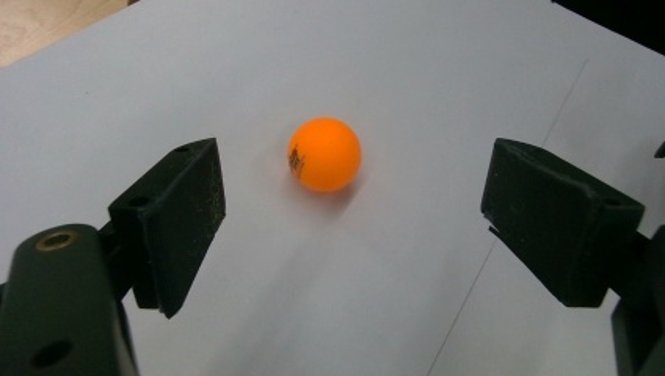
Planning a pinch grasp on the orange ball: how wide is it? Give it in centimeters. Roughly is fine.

About 4 cm.

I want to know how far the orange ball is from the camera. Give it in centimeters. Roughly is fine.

About 17 cm.

